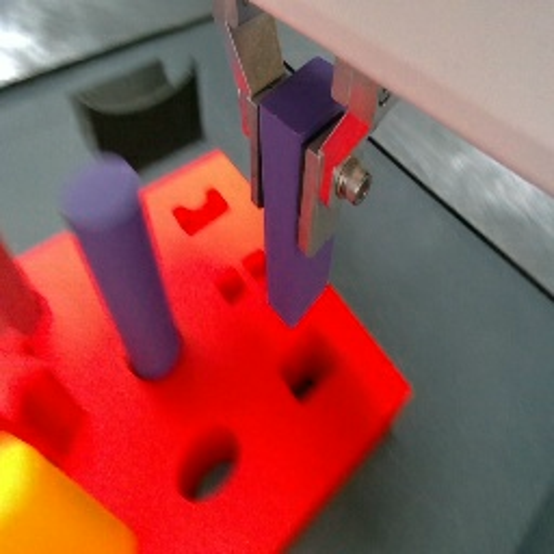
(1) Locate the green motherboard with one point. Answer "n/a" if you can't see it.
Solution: n/a
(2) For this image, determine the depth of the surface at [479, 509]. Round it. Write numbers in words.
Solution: twenty-three centimetres
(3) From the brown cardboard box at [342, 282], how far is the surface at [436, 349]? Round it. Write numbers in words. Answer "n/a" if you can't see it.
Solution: n/a
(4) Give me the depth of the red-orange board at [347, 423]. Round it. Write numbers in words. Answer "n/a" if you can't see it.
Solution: twenty centimetres
